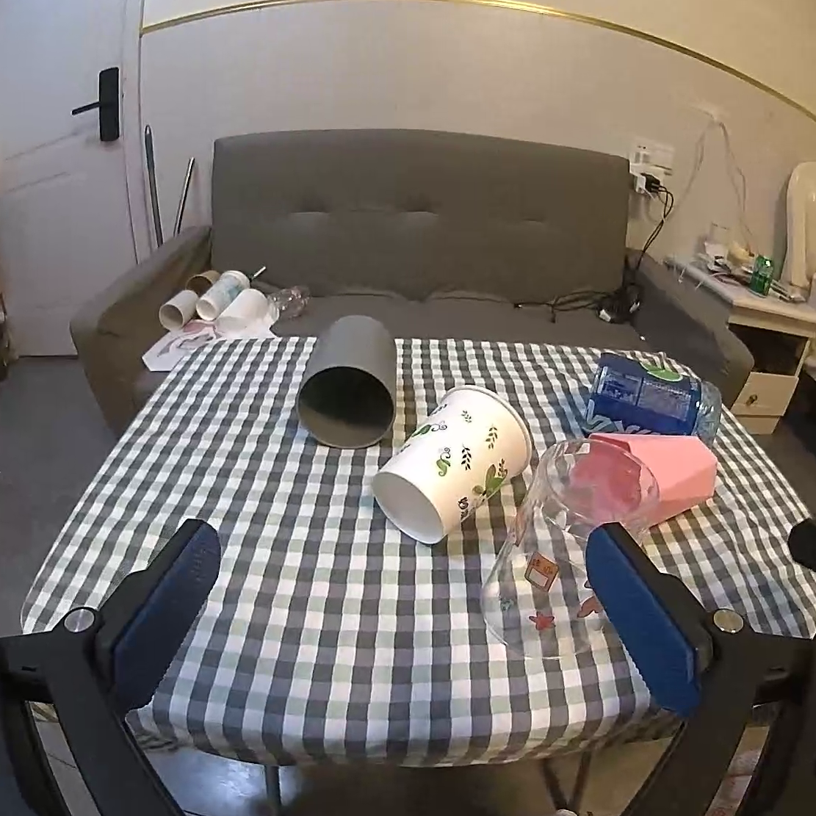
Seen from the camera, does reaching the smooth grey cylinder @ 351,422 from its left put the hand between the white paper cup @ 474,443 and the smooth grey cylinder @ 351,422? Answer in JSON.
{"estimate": "no"}

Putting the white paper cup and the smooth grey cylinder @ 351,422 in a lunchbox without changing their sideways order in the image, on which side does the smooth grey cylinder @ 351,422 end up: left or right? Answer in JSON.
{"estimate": "left"}

